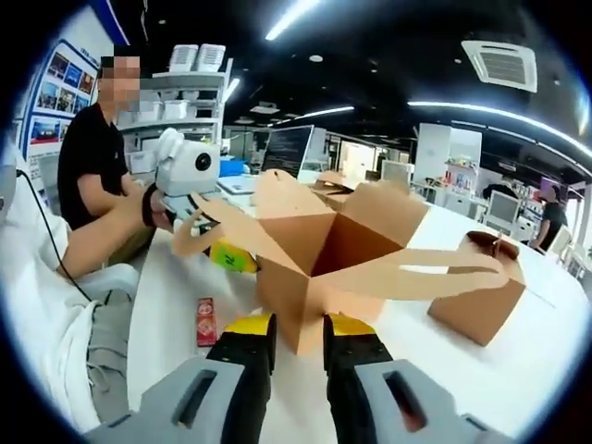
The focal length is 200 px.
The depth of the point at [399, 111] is 3.833 metres.
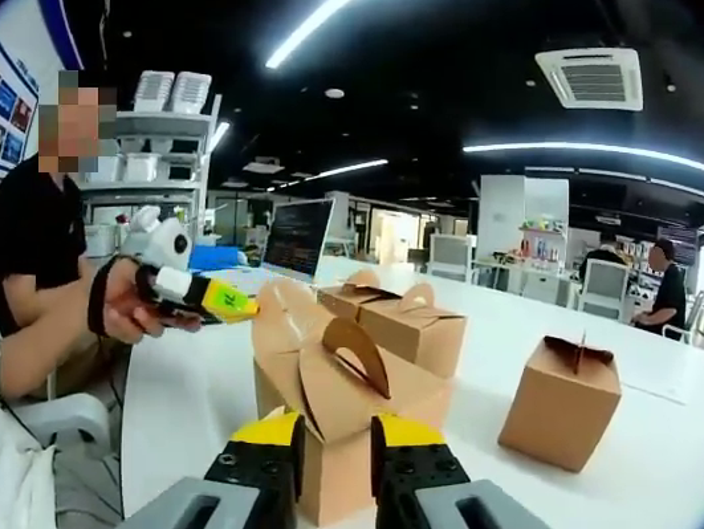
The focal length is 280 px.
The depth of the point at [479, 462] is 0.170 metres.
